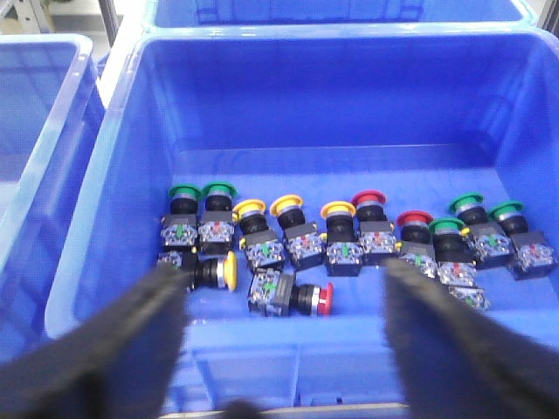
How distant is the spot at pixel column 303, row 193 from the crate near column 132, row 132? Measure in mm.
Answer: Roughly 212 mm
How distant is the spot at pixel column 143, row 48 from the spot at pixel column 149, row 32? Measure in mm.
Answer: Roughly 28 mm
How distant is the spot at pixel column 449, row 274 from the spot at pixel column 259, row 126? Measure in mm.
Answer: Roughly 267 mm
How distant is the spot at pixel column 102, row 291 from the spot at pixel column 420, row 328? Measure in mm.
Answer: Roughly 255 mm
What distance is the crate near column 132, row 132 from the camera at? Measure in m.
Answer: Roughly 0.374 m
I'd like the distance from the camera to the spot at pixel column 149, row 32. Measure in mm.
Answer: Roughly 437 mm
